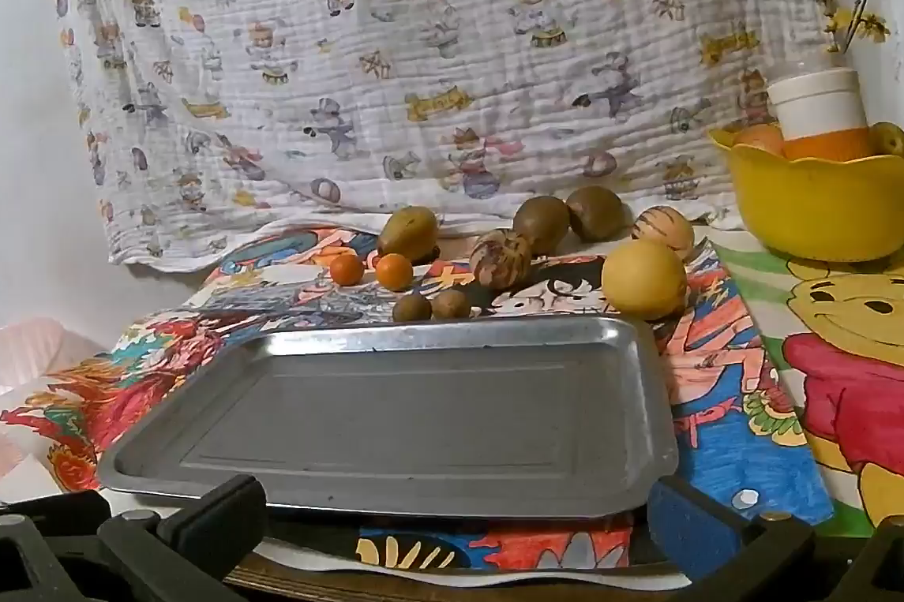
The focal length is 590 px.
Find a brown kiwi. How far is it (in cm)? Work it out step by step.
Pixel: (544, 216)
Edge pixels: (518, 209), (562, 237)
Span in the image = √((562 − 518)² + (237 − 209)²) = 52 px
Actual span ≈ 5.1 cm
Distance = focal length × actual span / span in the image = 590 × 5.1 / 52 = 57.9 cm
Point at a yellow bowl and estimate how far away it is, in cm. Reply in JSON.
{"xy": [815, 209], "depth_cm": 39.2}
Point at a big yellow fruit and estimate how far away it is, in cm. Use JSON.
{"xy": [645, 277], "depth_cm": 37.5}
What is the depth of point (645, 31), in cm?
51.2
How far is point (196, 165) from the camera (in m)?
0.72
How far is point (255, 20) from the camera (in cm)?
60.5
